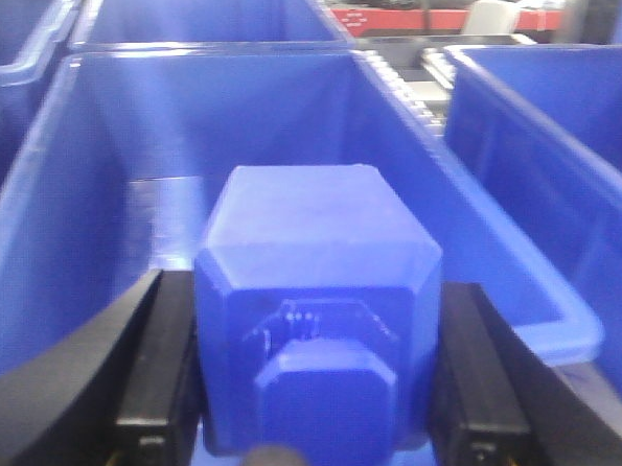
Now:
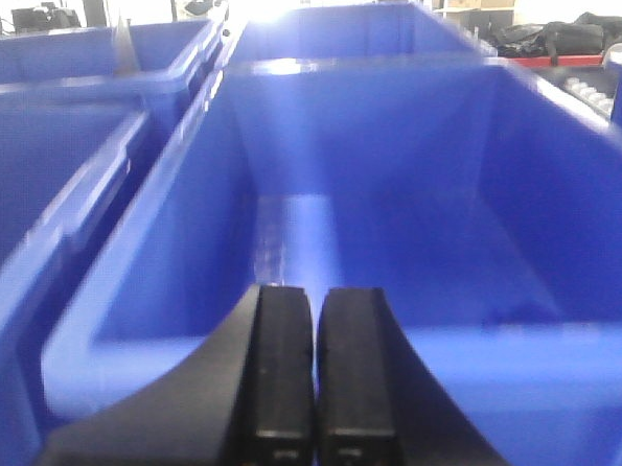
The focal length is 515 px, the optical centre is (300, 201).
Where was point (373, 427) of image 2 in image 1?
on the gripper
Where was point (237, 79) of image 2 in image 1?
[97, 64]
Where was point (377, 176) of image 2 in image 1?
[247, 157]
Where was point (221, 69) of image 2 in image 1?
[78, 53]
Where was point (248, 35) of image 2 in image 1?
[111, 1]
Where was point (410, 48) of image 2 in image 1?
[281, 16]
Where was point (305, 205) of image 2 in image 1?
[179, 188]
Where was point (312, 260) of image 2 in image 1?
[183, 247]
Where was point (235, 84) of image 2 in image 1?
[95, 69]
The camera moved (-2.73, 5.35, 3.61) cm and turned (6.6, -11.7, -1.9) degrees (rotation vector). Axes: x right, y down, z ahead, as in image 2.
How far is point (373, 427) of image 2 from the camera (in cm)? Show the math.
Same point in image 1: it moves with the camera, so can't triangulate
Estimated depth ~ 7.1 cm
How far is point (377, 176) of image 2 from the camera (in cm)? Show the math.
Same point in image 1: (247, 157)
Lens distortion: small
With the camera's turn undone = (247, 157) rotated by (-6.6, 11.7, 1.9) degrees = (353, 217)
Disparity in y = 217 - 176 = 41 px
Pixels from centre = 217 - 201 = 16 px
Depth = (focal length * move down - pixels from centre * move ahead) / disparity = (515 * 5.35 - 16 * 3.61) / 41 = (2755.25 - 57.76) / 41 = 2697.49 / 41 = 65.8 cm
